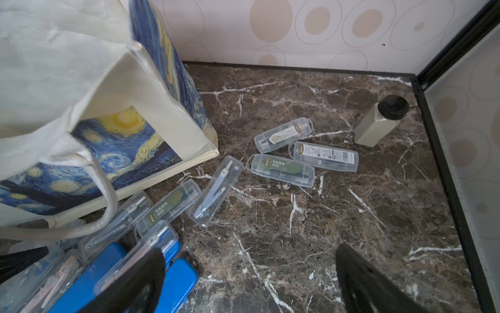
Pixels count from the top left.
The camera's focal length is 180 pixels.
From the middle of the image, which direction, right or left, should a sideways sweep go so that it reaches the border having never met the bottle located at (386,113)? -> left
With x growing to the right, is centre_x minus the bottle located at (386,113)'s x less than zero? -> yes
